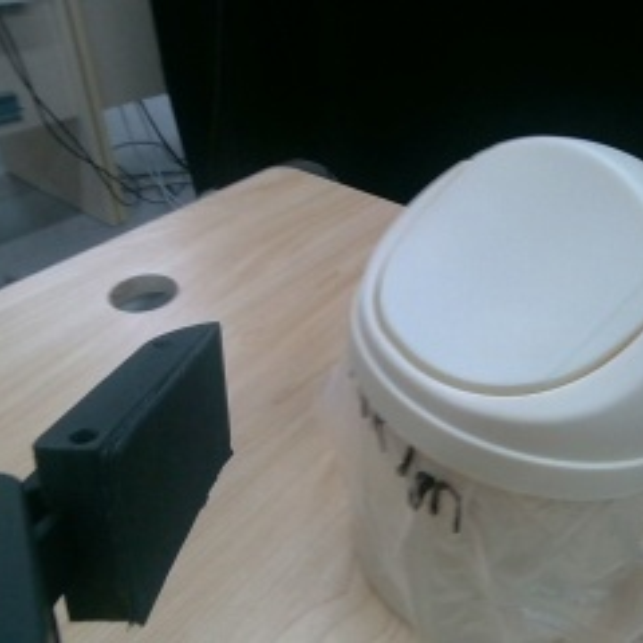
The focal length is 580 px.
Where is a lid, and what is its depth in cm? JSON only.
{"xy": [547, 261], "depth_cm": 17.7}
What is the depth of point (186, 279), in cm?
45.7
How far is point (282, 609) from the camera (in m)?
0.259
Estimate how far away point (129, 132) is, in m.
1.749
